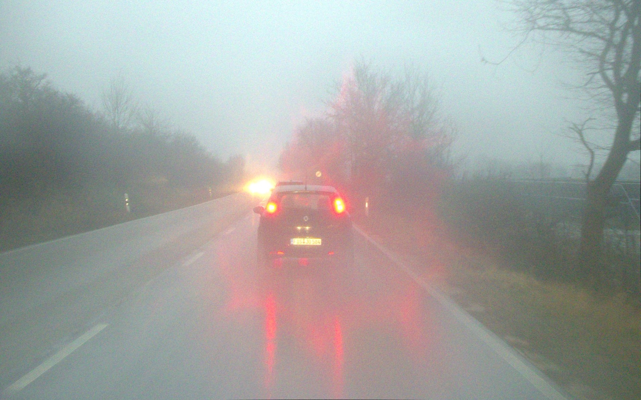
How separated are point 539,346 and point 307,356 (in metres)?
8.11

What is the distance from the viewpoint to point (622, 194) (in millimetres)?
27911

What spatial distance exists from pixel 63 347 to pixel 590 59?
59.4 ft

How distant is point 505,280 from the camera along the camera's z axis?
16.0 meters

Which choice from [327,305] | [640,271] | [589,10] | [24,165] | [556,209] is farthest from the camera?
[24,165]

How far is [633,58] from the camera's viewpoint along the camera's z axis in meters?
25.6

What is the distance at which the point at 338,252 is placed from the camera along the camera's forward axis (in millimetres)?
18545

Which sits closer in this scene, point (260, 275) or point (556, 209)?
point (260, 275)

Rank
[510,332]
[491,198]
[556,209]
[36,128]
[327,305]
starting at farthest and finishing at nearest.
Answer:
[36,128] → [491,198] → [556,209] → [327,305] → [510,332]

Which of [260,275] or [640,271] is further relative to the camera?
[640,271]

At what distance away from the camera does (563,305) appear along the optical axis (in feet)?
42.8

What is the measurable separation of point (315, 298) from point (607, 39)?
10.5m

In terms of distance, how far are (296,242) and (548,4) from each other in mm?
8965

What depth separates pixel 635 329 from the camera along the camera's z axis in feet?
40.2

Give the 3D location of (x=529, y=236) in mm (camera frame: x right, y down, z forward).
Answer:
(6146, 1169, 33334)

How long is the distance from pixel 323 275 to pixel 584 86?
10.5m

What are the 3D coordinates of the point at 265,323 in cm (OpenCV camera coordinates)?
(-85, 206, 1855)

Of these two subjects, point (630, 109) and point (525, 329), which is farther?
point (630, 109)

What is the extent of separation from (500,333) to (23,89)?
107 ft

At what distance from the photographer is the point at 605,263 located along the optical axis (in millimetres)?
27880

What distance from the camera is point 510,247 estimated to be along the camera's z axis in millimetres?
33582

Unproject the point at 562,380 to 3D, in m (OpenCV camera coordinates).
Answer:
(1.88, 1.42, 8.83)

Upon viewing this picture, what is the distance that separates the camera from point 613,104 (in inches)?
1004
